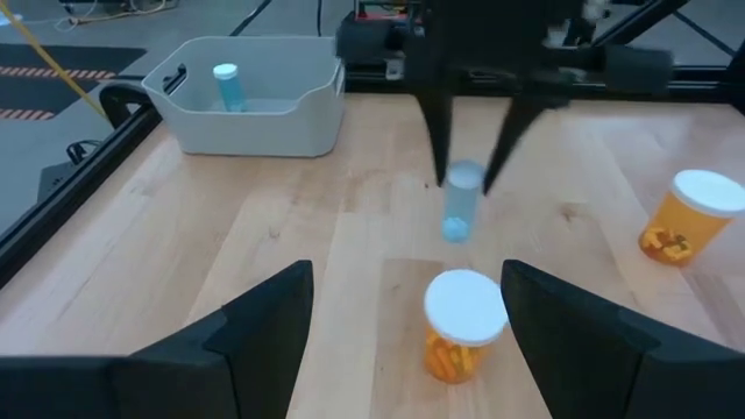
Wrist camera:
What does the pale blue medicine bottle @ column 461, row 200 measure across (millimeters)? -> 22 mm
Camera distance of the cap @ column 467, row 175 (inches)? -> 9.9 in
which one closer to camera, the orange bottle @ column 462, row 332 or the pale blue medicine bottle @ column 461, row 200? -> the orange bottle
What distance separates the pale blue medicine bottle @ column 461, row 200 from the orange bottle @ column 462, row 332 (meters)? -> 0.098 m
